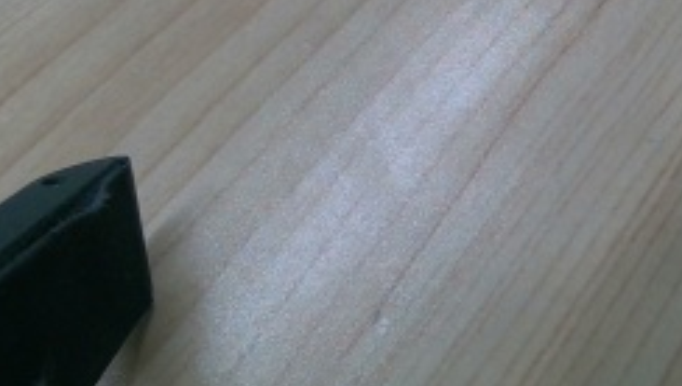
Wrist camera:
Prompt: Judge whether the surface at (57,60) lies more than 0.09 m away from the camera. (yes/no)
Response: Yes

